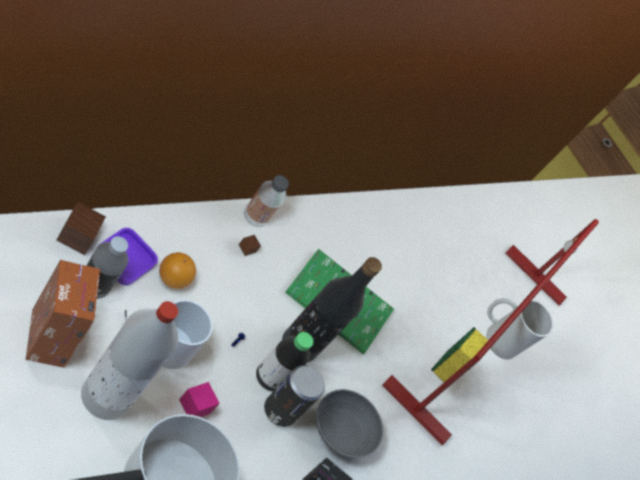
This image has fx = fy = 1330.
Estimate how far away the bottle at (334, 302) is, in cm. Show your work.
True size ≈ 7.3 cm
Edge pixels: (321, 290), (352, 318)
Size in the image = √((352 - 321)² + (318 - 290)²) = 42 px
Depth = focal length · true size / size in the image = 1330 · 7.3 / 42 = 231.2 cm
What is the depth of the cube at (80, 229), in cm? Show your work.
True size ≈ 7.6 cm
Edge pixels: (71, 247), (91, 209)
Size in the image = √((91 - 71)² + (247 - 209)²) = 43 px
Depth = focal length · true size / size in the image = 1330 · 7.6 / 43 = 235.1 cm
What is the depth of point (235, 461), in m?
2.175
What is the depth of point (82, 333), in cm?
213.3
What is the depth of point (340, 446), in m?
2.384
